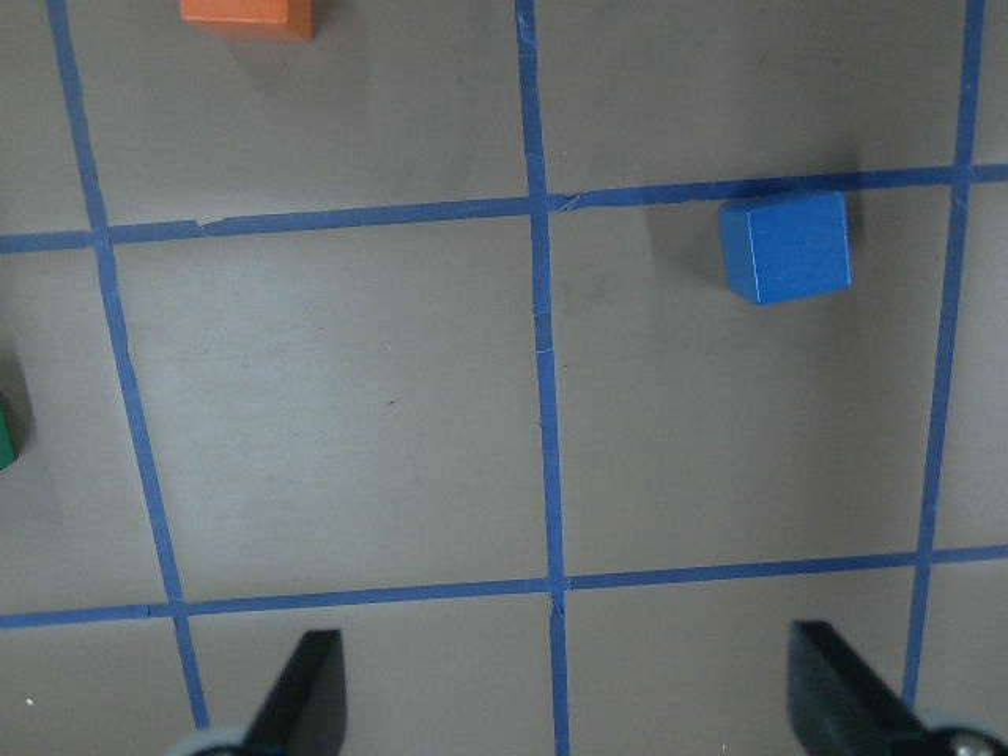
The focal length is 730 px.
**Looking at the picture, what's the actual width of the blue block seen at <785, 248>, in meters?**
The blue block seen at <785, 248> is approximately 0.06 meters in width.

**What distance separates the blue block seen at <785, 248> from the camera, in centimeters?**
The estimated depth of the blue block seen at <785, 248> from the camera is 37 centimeters.

